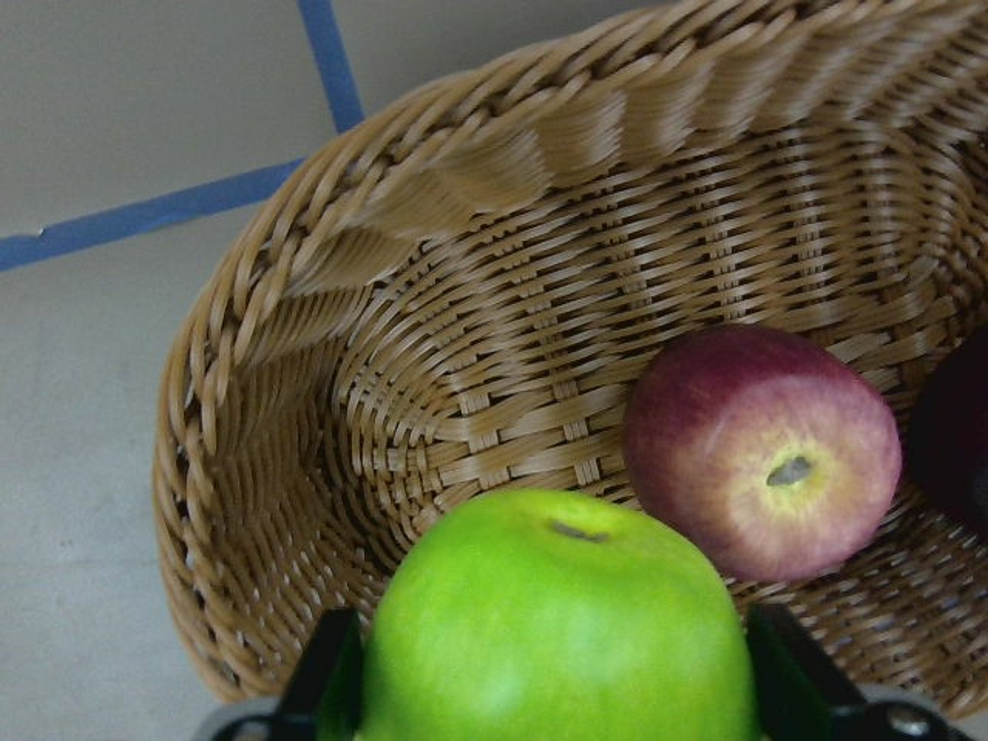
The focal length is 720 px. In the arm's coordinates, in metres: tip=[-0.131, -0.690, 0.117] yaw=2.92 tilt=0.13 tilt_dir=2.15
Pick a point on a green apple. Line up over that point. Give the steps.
Green apple: at (556, 633)
Where the gripper would land: (549, 629)
Offset right in the image ~ -0.003 m
Offset up in the image ~ 0.015 m
Image right, in the arm's axes = (cos(yaw), sin(yaw)) = (cos(2.92), sin(2.92)) = (-0.976, 0.220)
Image up, in the arm's axes = (-sin(yaw), cos(yaw)) = (-0.220, -0.976)
Move = offset right * image right + offset up * image up = -0.003 * (-0.976, 0.220) + 0.015 * (-0.220, -0.976) = (0.000, -0.015) m
Goal = tip + move = (-0.131, -0.690) + (0.000, -0.015) = (-0.131, -0.705) m
Distance to move = sqrt(0.000**2 + (-0.015)**2) = 0.015 m
Lined up to begin with (within 0.02 m)? 0.015 < 0.02, so yes
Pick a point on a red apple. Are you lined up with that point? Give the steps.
Red apple: at (764, 448)
Where the gripper would land: (549, 629)
Offset right in the image ~ 0.063 m
Offset up in the image ~ 0.029 m
Image right, in the arm's axes = (cos(yaw), sin(yaw)) = (cos(2.92), sin(2.92)) = (-0.976, 0.220)
Image up, in the arm's axes = (-sin(yaw), cos(yaw)) = (-0.220, -0.976)
Move = offset right * image right + offset up * image up = 0.063 * (-0.976, 0.220) + 0.029 * (-0.220, -0.976) = (-0.068, -0.014) m
Goal = tip + move = (-0.131, -0.690) + (-0.068, -0.014) = (-0.199, -0.704) m
Distance to move = sqrt((-0.068)**2 + (-0.014)**2) = 0.069 m
Lined up (within 0.02 m)? 0.069 >= 0.02, so no
